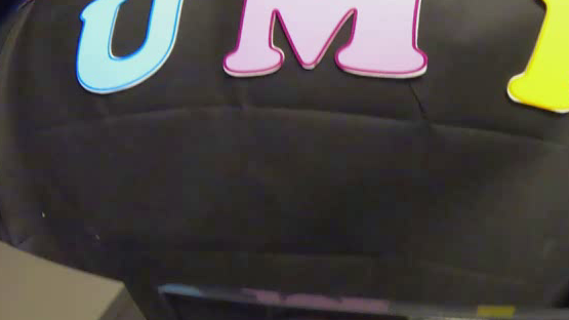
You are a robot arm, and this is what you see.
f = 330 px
**Report the depth value at pixel <278, 287>. (in inches) Leave out the unit.**
31.5

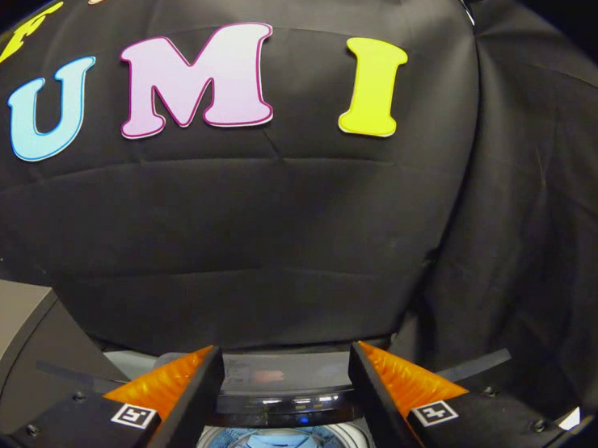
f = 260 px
**Report the depth value at pixel <98, 299>. (in inches) Leave out the unit.**
27.9

